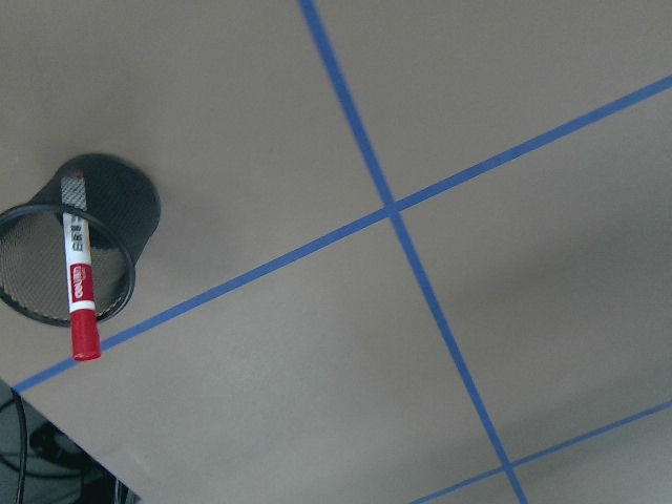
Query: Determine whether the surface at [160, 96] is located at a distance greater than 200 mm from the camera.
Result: yes
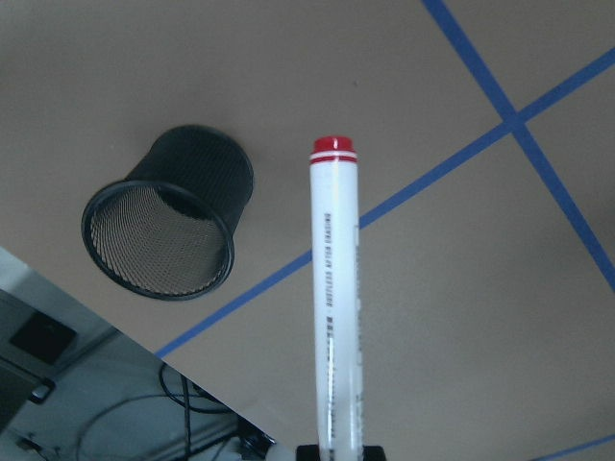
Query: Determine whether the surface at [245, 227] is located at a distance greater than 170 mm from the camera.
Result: yes
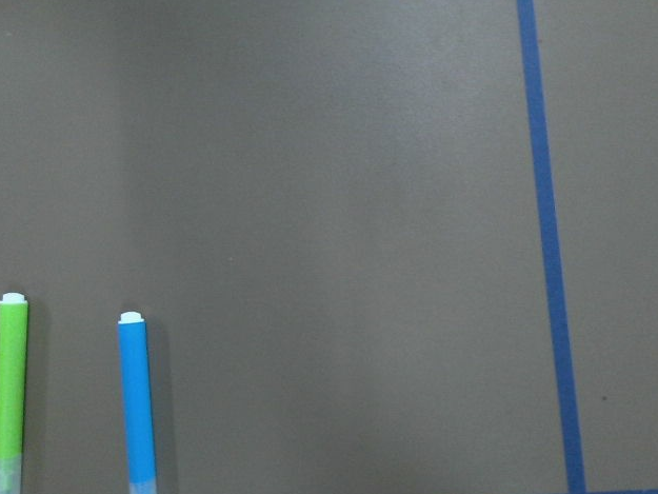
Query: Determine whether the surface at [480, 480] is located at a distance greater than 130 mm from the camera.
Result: yes
